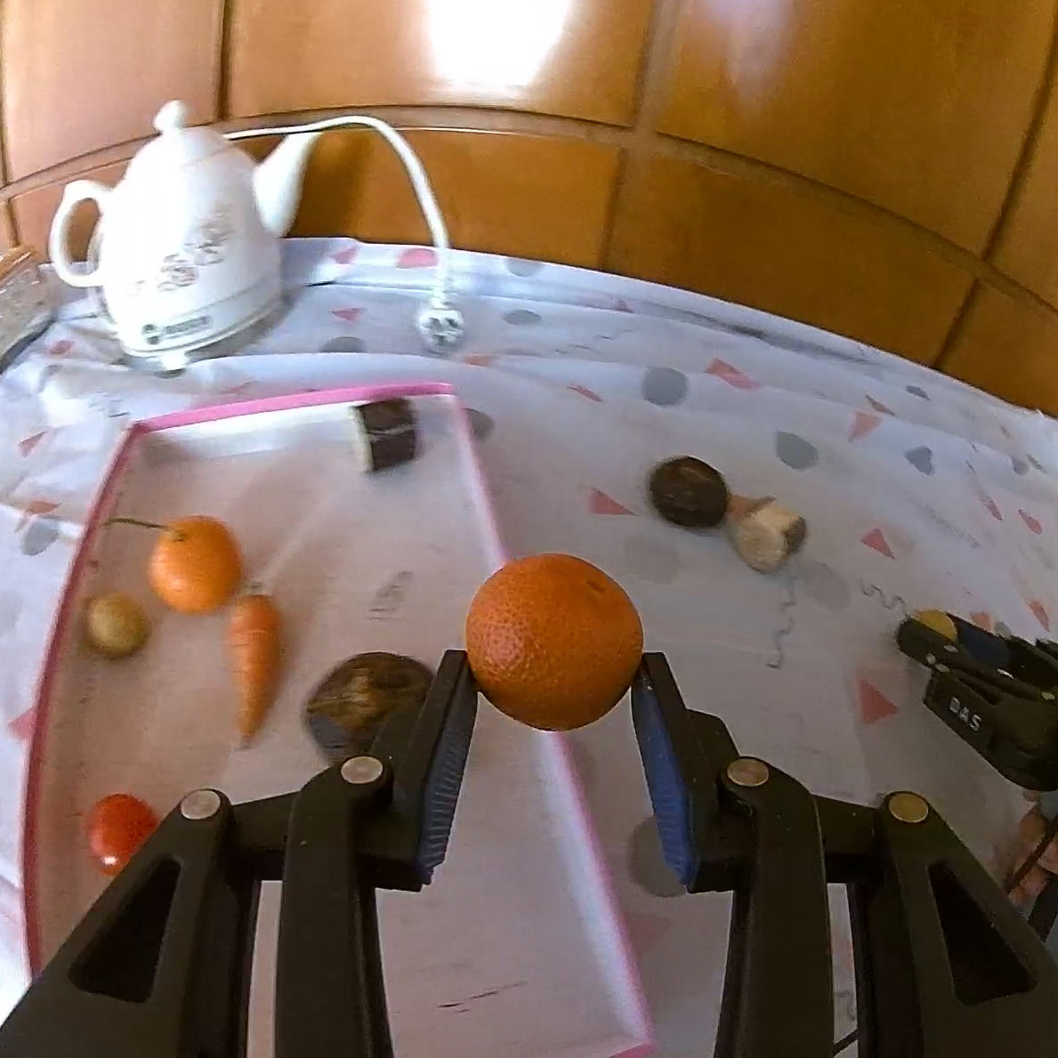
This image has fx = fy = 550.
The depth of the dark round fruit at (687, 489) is 26.8 centimetres.
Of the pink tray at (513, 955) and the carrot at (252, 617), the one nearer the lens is the pink tray.
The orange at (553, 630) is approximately 3.6 centimetres in width.
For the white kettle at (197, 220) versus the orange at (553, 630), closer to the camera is the orange.
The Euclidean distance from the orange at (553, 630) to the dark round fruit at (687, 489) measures 18.3 centimetres.
